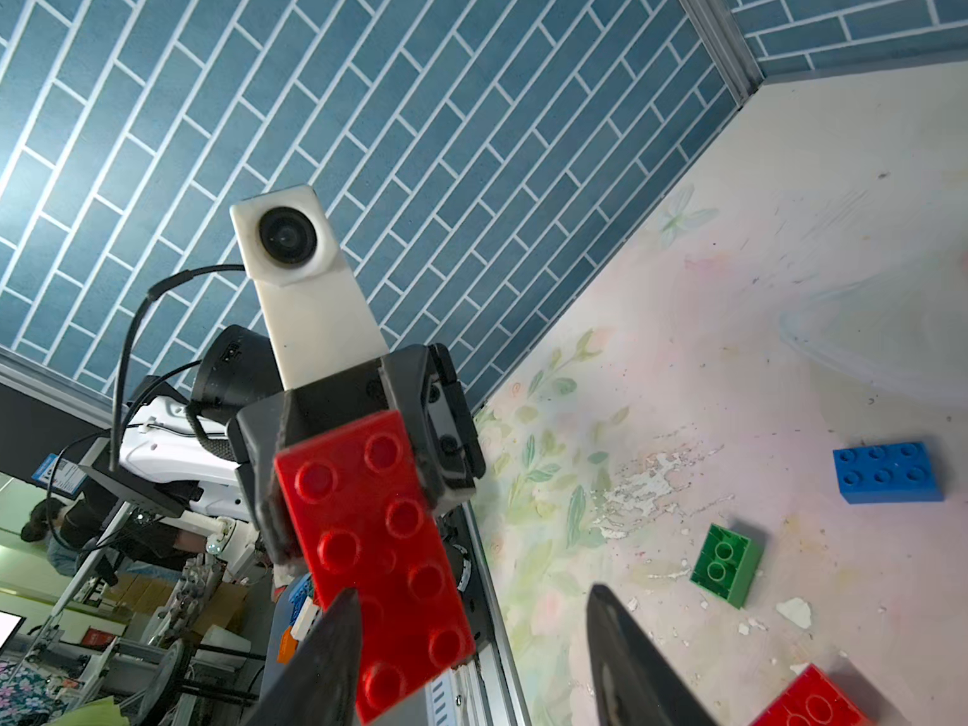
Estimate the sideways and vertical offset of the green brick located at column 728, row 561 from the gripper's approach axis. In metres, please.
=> 0.209 metres right / 0.197 metres down
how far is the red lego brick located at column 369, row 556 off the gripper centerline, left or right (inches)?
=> 0.9 inches left
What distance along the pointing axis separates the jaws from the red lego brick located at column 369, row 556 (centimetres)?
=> Roughly 0.9 centimetres
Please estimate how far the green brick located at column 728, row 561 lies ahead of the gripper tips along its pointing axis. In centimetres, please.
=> Roughly 17.7 centimetres
